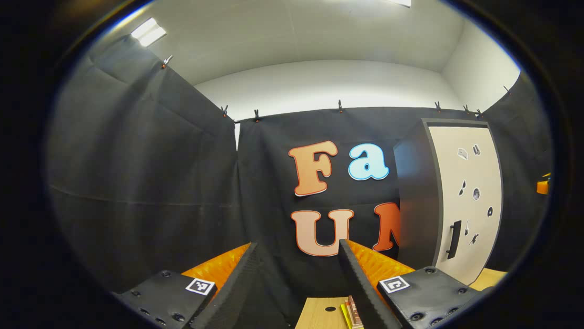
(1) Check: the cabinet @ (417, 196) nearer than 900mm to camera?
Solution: Yes
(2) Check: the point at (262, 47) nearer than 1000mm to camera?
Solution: No
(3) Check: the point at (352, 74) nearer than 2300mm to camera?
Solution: Yes
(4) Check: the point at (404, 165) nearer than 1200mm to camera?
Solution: Yes
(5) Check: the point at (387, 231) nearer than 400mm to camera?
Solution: No
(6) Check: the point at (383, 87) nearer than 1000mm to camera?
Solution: No
